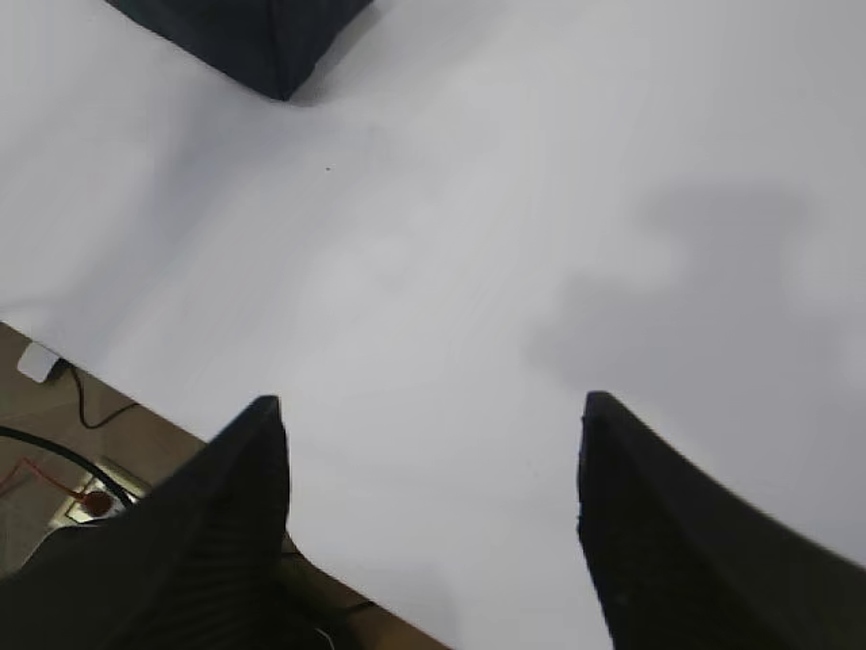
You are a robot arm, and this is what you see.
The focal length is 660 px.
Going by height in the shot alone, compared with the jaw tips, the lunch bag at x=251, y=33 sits higher.
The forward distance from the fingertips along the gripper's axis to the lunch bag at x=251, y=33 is 358 mm.
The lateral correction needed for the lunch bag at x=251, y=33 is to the left.
